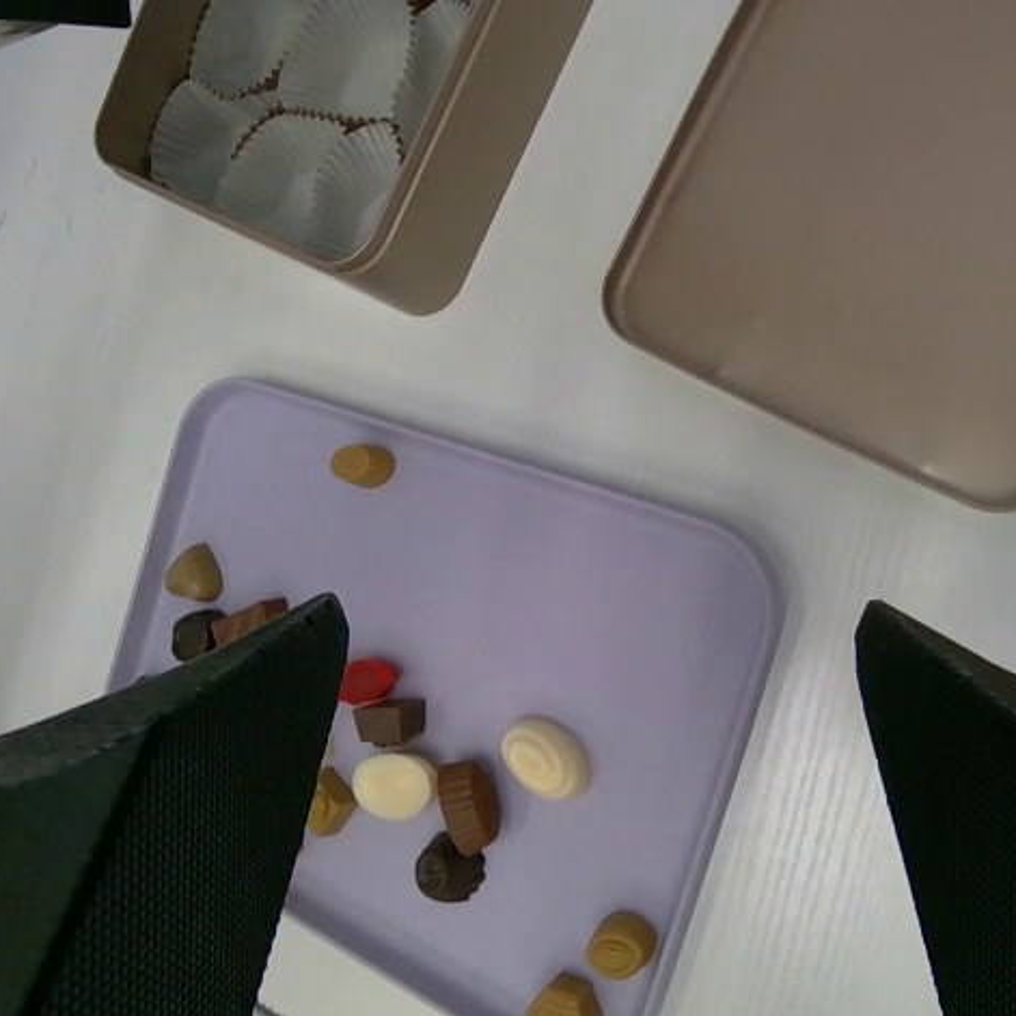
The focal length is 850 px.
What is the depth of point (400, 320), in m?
0.387
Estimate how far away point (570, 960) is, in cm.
32.8
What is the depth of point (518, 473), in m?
0.355
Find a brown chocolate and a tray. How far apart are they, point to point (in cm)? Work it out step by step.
Brown chocolate: at (469, 799), depth ≈ 32.8 cm
Tray: at (924, 216), depth ≈ 30.7 cm
Gap across the image ≈ 27.7 cm
Depth gap = 32.8 - 30.7 = 2.1 cm
Straight-line distance = sqrt(gap across the image^2 + depth gap^2) = sqrt(27.7^2 + 2.1^2) = 27.8 cm
